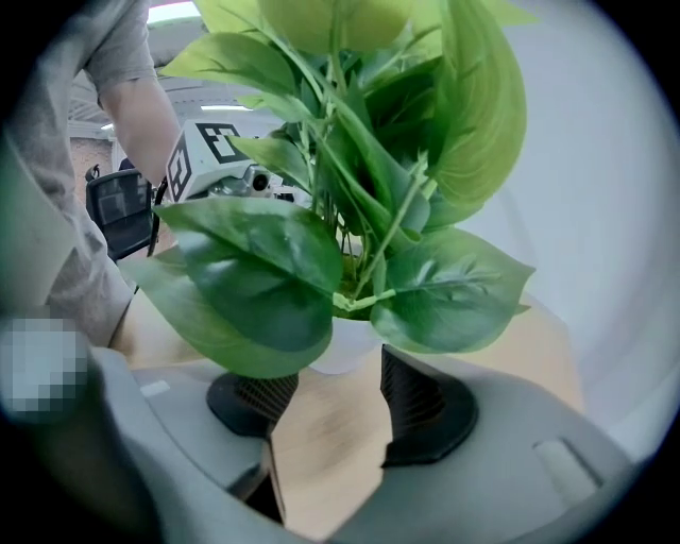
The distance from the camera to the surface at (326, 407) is 0.103 m.
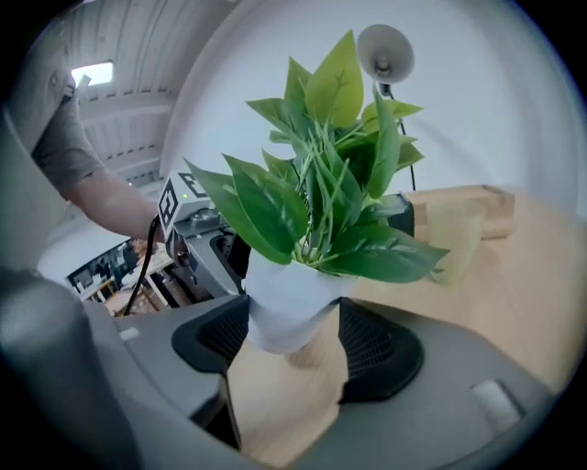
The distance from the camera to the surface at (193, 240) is 0.133 m.
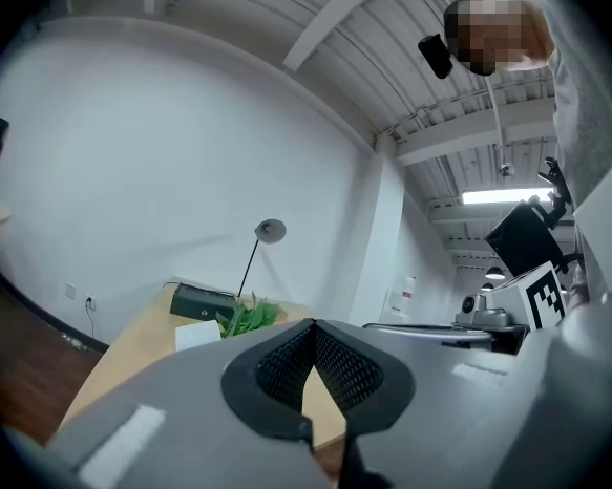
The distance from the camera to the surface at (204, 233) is 0.893 m.
